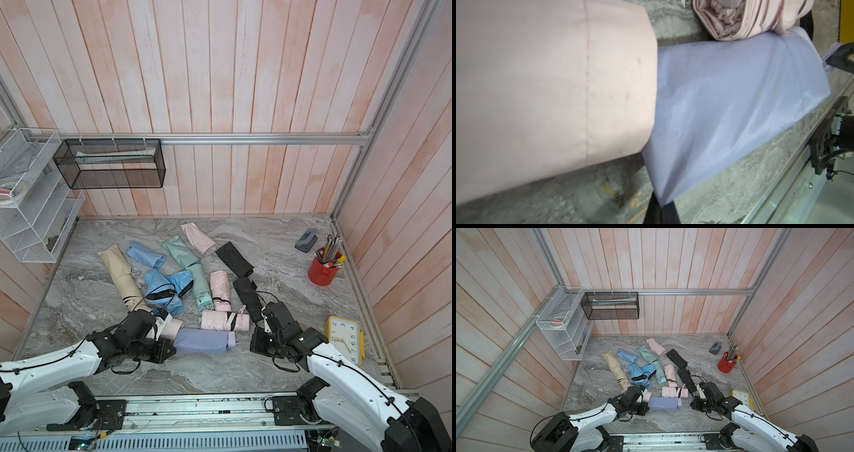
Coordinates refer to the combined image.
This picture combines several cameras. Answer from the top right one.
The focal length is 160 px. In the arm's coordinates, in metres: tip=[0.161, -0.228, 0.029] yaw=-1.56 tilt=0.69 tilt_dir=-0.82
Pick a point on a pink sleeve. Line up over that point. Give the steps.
Pink sleeve: pixel (536, 83)
Spot straight below the gripper: (648, 183)
Gap right in the picture ≈ -0.056 m
Gap up in the picture ≈ 0.058 m
Picture right, in the arm's axes = (cos(yaw), sin(yaw)) = (cos(-1.56), sin(-1.56)) = (0.011, -1.000)
Picture up, in the arm's axes = (-sin(yaw), cos(yaw)) = (1.000, 0.011)
Move = gap right × picture right + gap up × picture up = -0.056 × (0.011, -1.000) + 0.058 × (1.000, 0.011) = (0.057, 0.057) m
Goal = tip + move = (0.161, -0.228) + (0.057, 0.057) = (0.218, -0.171) m
Length of the move = √(0.057² + 0.057²) = 0.081 m
Lined up before moving (within 0.02 m)? 0.081 ≥ 0.02, so no
